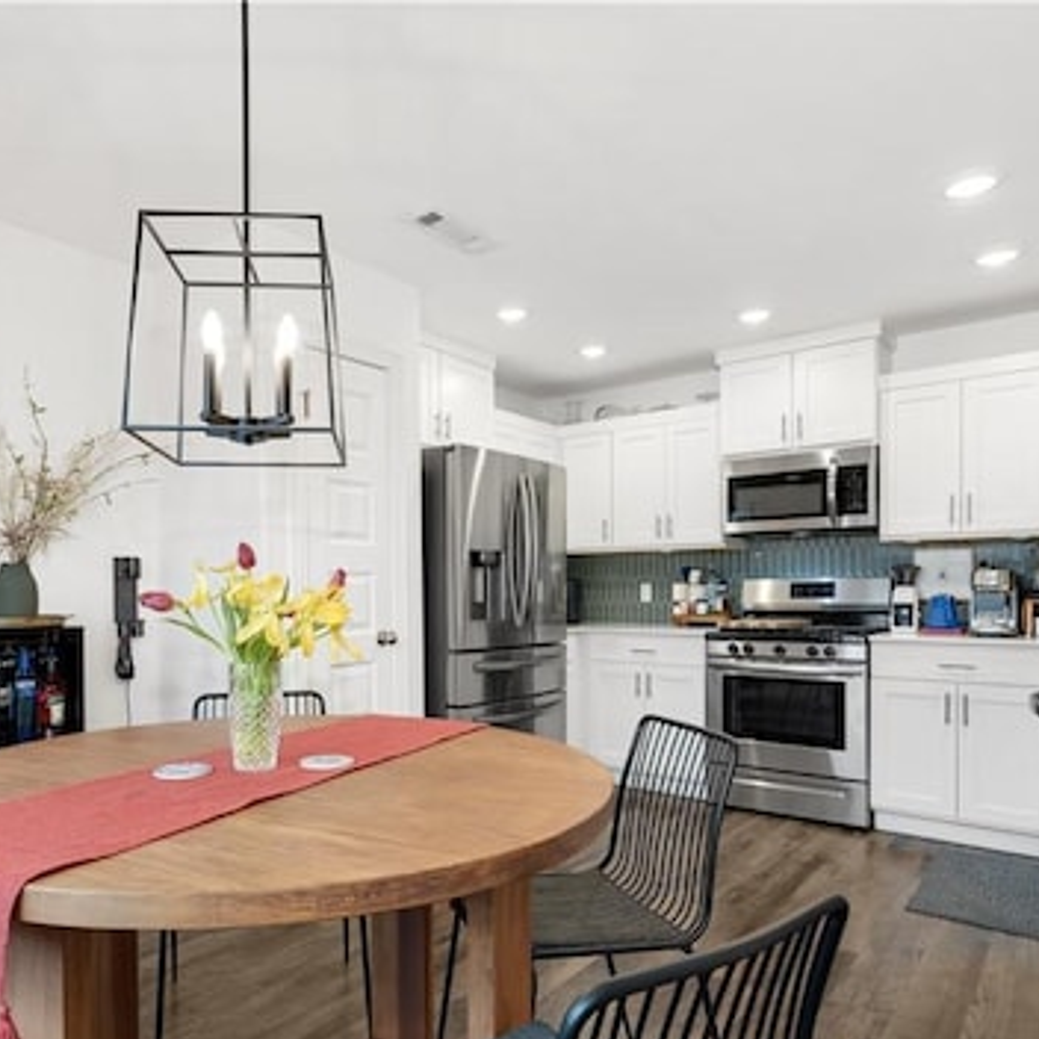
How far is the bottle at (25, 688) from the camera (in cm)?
288.7
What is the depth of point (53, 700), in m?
2.961
